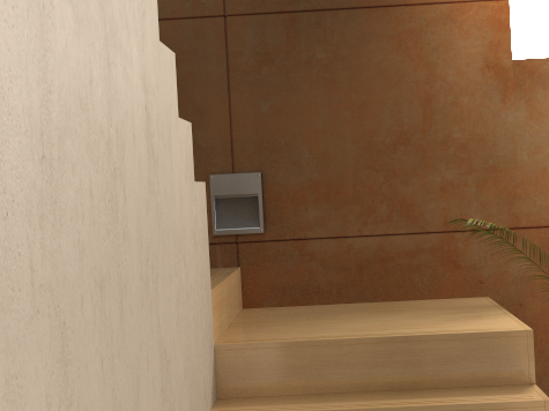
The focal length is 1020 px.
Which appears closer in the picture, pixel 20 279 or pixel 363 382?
pixel 20 279

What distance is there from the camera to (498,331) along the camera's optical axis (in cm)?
334

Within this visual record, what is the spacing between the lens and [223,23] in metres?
4.38

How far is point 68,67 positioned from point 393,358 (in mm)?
1943

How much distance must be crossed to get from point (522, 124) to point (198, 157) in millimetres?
1388

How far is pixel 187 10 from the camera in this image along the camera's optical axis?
439cm

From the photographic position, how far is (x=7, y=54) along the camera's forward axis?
55.4 inches

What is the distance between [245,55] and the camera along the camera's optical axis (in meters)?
4.38

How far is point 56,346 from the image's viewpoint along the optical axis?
1564 mm

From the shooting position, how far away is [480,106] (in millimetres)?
4319

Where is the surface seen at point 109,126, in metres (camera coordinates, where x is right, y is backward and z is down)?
(-0.32, -2.01, -0.15)

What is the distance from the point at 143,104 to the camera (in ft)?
7.81

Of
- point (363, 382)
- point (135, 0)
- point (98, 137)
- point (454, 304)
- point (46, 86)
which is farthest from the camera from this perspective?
point (454, 304)

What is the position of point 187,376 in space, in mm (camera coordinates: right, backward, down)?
(-237, -2814, 470)

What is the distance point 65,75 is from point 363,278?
2.81m

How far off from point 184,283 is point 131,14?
2.79 ft

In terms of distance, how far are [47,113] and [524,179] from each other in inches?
121

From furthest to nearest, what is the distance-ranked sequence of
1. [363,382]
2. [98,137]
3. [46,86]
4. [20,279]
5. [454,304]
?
[454,304]
[363,382]
[98,137]
[46,86]
[20,279]

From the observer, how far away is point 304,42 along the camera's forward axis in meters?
4.36

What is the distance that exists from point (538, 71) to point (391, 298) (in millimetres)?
1147

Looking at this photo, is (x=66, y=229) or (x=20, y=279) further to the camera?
(x=66, y=229)

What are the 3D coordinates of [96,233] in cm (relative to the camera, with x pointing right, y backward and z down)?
(-32, -186, 5)
